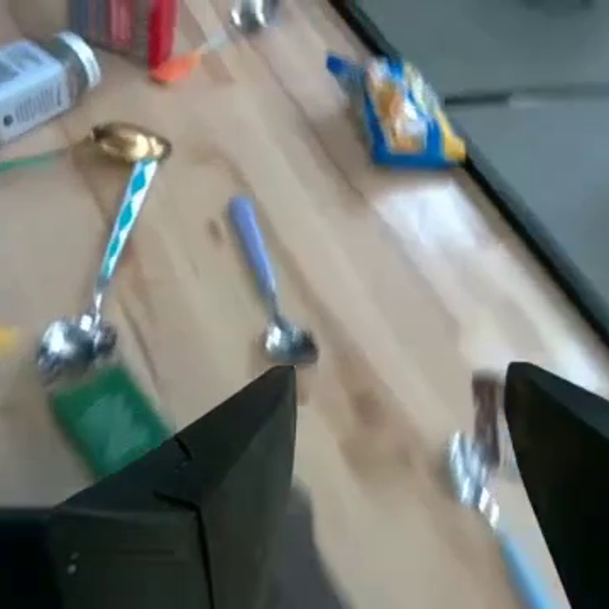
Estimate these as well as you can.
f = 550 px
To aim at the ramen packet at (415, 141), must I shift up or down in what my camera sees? up
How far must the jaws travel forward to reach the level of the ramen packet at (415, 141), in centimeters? 43.7 centimetres
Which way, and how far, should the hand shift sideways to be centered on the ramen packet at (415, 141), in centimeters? 3.8 centimetres right
